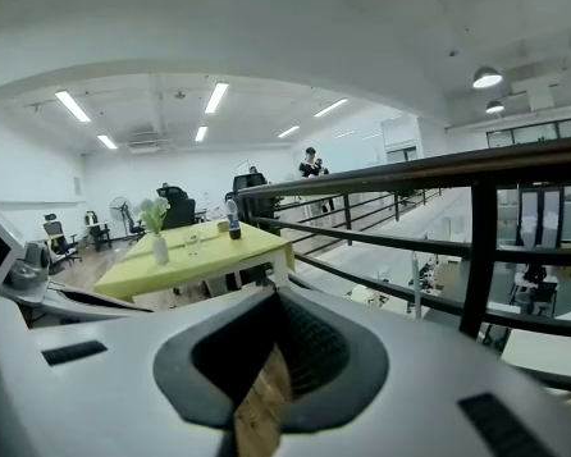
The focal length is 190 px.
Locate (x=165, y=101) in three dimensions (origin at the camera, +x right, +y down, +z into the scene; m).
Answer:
(-2.760, -2.814, 3.338)

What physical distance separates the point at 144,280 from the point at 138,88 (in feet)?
13.892

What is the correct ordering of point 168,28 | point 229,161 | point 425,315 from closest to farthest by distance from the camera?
point 168,28, point 425,315, point 229,161

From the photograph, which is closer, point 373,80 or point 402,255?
point 373,80

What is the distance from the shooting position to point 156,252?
0.733 meters

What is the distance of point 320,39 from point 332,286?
108.70 inches

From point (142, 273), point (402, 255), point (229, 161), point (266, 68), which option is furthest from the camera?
point (229, 161)

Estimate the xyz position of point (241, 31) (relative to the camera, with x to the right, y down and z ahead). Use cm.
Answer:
(-38.5, -173.6, 115.0)

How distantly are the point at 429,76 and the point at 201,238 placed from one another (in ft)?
17.253

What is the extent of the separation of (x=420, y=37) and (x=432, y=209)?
3120 millimetres

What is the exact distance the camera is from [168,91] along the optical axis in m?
3.004

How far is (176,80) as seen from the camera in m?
2.719

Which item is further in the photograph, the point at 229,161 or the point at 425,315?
the point at 229,161

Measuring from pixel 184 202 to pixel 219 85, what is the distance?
230.2cm

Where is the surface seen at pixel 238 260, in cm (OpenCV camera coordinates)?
(-18.6, 13.1, 76.6)

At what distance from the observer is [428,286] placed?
399.1cm

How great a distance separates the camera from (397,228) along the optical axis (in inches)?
109.05

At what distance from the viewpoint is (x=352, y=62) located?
1877 mm

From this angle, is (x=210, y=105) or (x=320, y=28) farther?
(x=210, y=105)

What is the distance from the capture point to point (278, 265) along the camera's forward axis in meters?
0.904

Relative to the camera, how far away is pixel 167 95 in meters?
3.122

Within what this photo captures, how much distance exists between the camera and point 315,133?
546.2 centimetres

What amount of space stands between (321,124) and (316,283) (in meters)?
5.168
